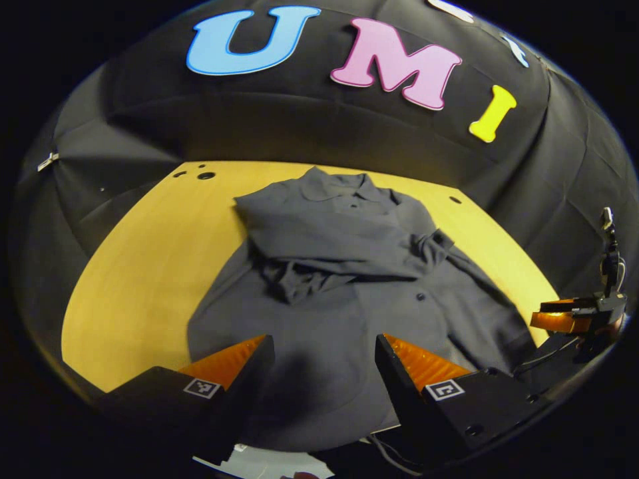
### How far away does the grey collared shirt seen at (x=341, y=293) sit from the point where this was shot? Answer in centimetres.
26.2 centimetres

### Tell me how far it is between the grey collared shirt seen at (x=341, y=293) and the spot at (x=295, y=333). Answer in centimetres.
8.4 centimetres

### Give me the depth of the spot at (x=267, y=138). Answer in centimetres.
55.8 centimetres

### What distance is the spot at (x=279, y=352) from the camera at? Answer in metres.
0.188 metres

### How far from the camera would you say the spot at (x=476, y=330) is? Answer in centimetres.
20.9 centimetres

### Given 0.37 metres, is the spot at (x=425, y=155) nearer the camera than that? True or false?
false

